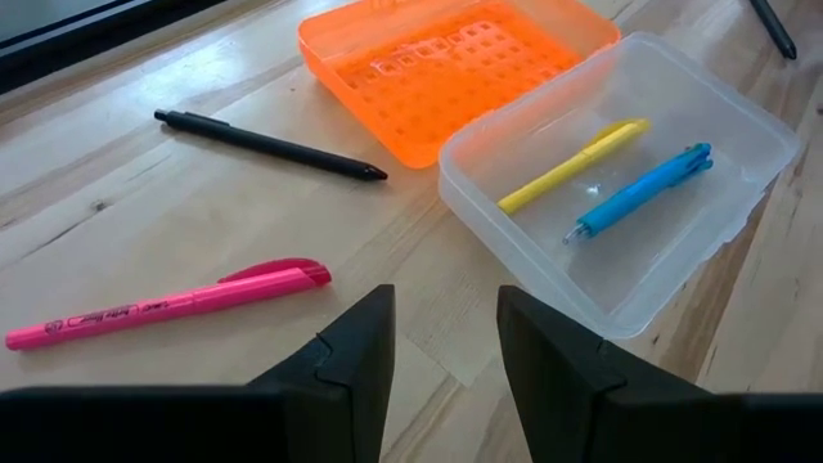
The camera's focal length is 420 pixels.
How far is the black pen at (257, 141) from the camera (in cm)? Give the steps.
True size ≈ 14.5 cm
Edge pixels: (154, 112), (386, 178)
Size in pixels = √((386 − 154)² + (178 − 112)²) = 241 px
Depth = focal length × true size / size in pixels = 420 × 14.5 / 241 = 25.3 cm
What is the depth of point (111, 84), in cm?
26.4
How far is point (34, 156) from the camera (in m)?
0.229
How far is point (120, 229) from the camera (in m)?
0.213
